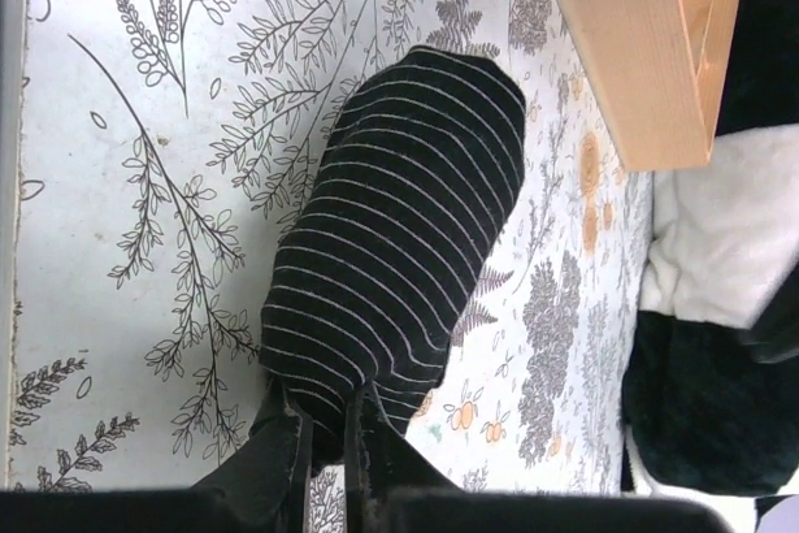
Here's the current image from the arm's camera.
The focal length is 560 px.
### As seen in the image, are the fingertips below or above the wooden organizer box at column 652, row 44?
The fingertips appear below the wooden organizer box at column 652, row 44 in the image.

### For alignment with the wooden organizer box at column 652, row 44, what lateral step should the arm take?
0.176 m to the right or so.

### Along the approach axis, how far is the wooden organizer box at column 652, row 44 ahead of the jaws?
0.227 m from the fingertips.

